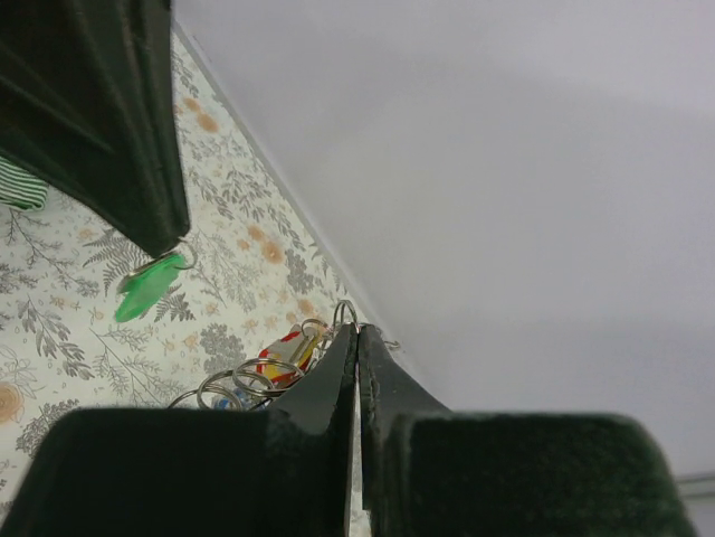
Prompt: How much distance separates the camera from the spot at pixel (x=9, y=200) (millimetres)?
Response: 472 millimetres.

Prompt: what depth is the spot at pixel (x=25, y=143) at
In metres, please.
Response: 0.136 metres.

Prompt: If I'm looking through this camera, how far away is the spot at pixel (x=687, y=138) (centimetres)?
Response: 52.2 centimetres.

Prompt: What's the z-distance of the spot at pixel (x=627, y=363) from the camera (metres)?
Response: 0.649 metres.

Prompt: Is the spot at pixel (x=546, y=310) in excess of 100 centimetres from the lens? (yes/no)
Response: No.

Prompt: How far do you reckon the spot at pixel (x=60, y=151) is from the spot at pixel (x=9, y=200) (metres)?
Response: 0.445 metres.

